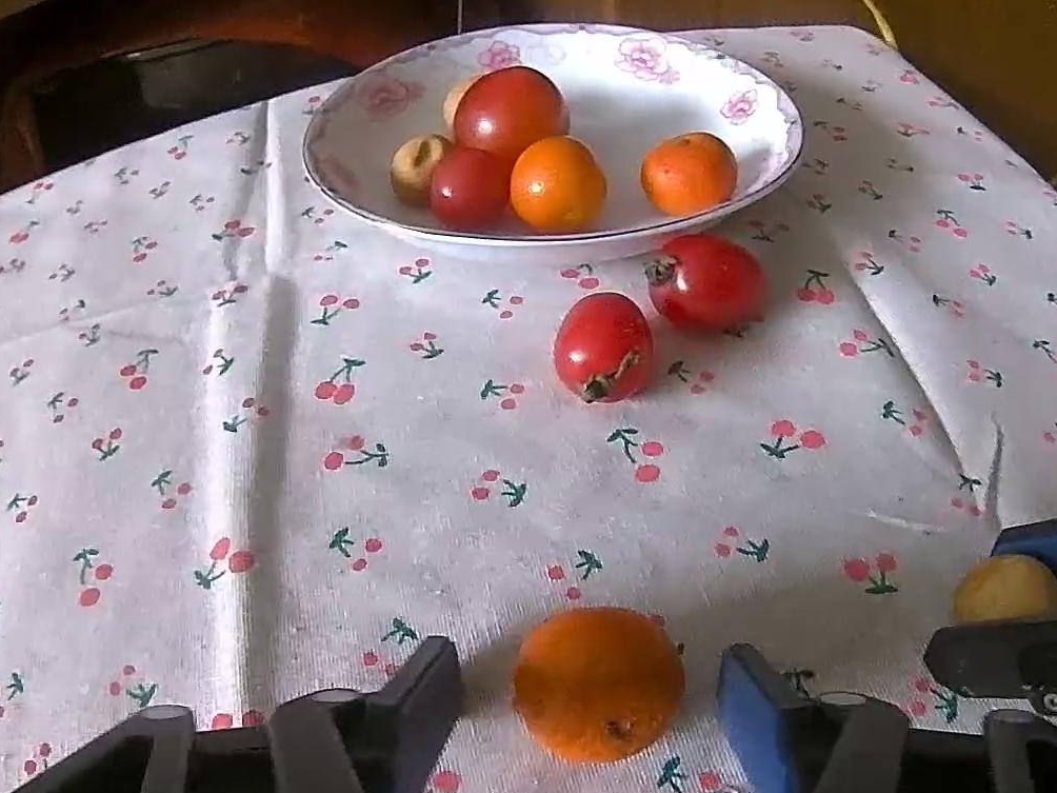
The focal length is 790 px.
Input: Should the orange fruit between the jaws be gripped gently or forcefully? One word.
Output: Gently
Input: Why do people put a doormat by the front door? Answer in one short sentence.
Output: It lets people wipe dirt and water off their shoes before coming inside.
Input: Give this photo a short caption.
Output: Gripper reaching for fruit on a cherry-print tablecloth
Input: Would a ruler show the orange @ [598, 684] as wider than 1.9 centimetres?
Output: yep
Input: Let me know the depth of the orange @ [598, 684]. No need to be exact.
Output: around 13 centimetres
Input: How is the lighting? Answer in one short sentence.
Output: The tablecloth is softly lit, while the background at the top is darker.
